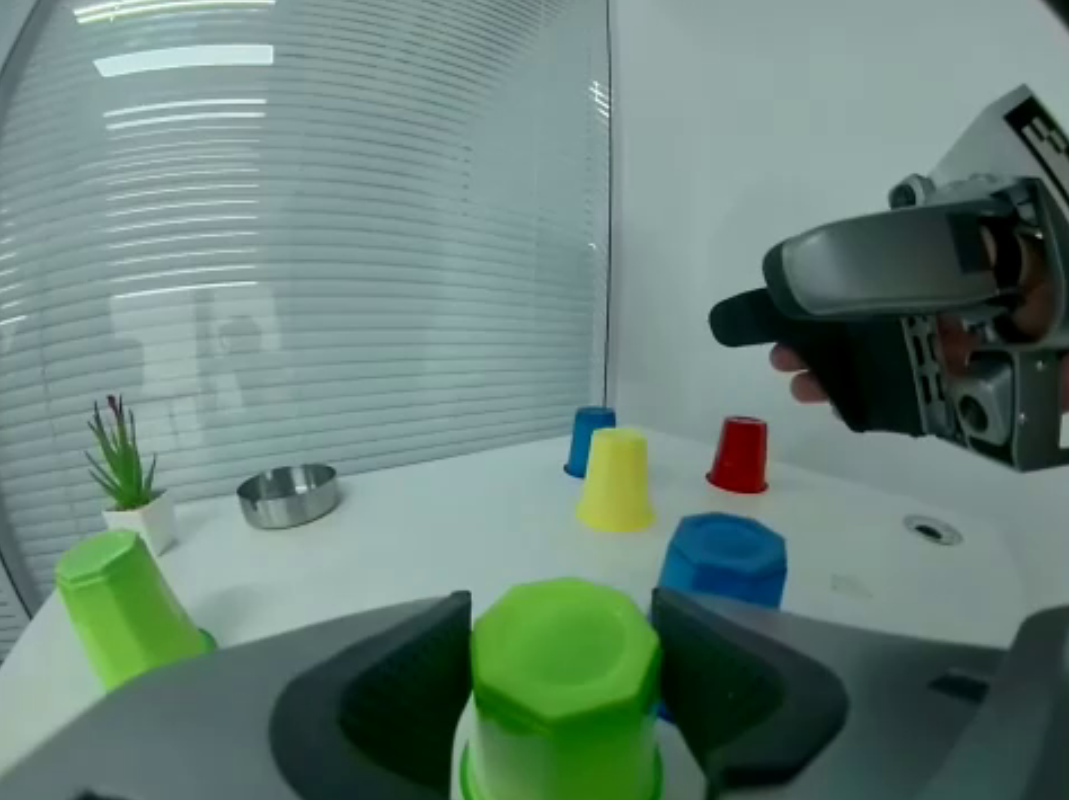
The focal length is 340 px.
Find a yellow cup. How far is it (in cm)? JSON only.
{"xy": [614, 501], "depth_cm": 28.0}
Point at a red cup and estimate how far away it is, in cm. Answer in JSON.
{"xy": [740, 465], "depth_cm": 35.0}
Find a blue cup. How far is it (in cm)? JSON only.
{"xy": [589, 418], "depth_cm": 38.8}
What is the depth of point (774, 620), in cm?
6.3
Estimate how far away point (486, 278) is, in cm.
51.2
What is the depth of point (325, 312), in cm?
38.1
